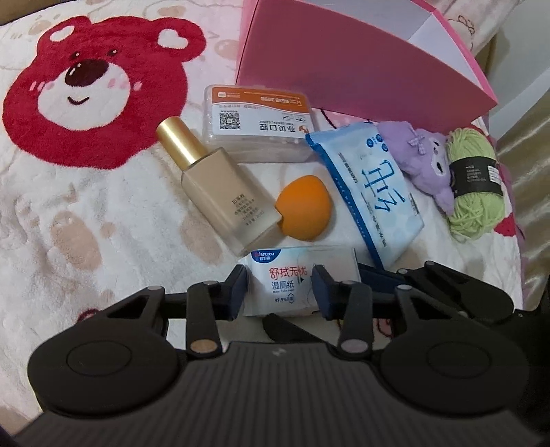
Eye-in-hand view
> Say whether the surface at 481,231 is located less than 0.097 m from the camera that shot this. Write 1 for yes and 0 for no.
0
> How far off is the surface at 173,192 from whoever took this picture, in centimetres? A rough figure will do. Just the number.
17
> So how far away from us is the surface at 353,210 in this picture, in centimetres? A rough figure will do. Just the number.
19
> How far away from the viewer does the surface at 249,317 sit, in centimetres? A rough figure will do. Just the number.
15
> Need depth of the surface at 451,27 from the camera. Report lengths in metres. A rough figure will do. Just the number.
0.23
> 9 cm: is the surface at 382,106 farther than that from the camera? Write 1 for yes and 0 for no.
1
